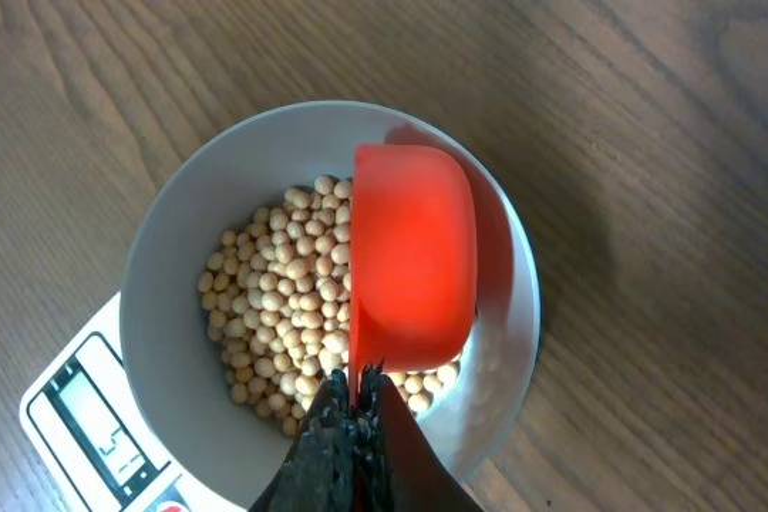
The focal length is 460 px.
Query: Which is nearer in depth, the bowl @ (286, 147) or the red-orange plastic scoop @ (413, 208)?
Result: I'd say the red-orange plastic scoop.
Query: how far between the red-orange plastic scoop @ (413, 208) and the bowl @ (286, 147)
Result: Looks like 2 inches.
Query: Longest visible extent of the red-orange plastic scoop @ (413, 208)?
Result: 2 inches or so.
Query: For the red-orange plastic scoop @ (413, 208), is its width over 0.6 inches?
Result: yes
